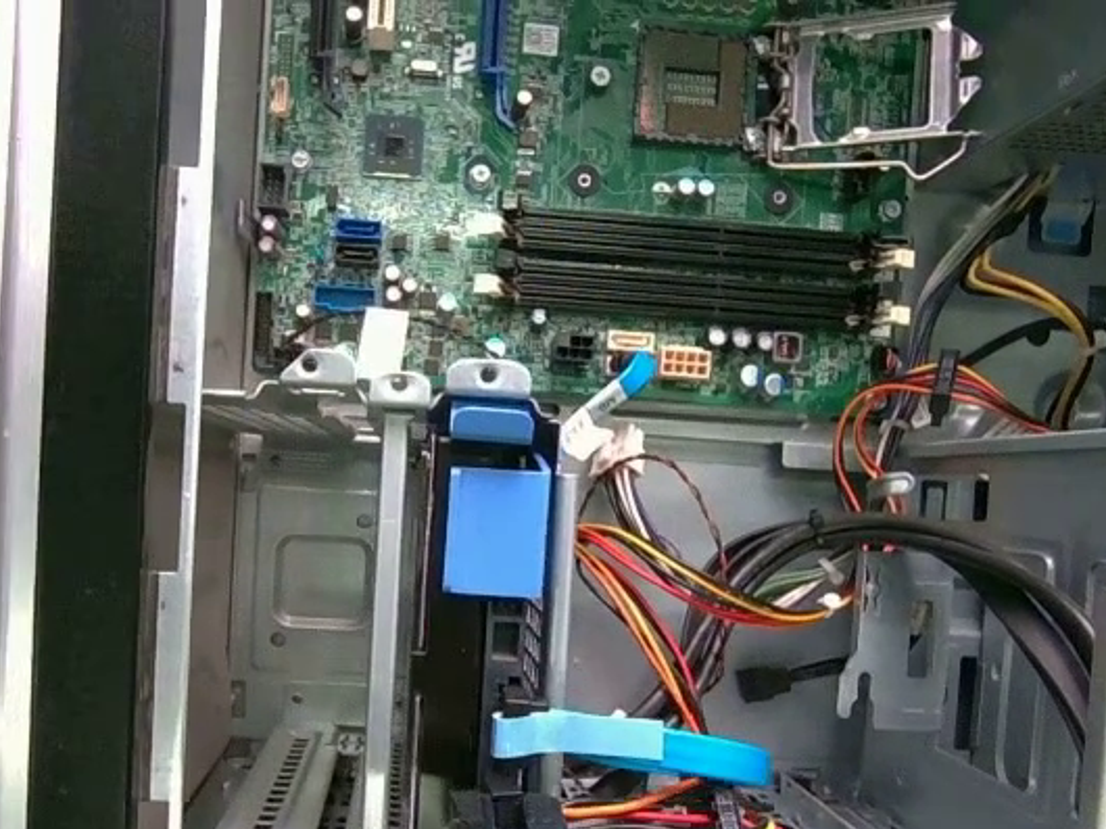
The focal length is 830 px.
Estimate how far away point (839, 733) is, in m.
0.337
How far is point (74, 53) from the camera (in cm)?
14.6
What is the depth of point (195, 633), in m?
0.258
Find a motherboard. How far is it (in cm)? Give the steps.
Position in the image: (533, 176)
Opposite edges: (257, 207), (904, 207)
Apparent size = 904 − 257 = 647 px
Physical size ≈ 24.4 cm
Distance = focal length × physical size ÷ apparent size = 830 × 24.4 ÷ 647 = 31.3 cm
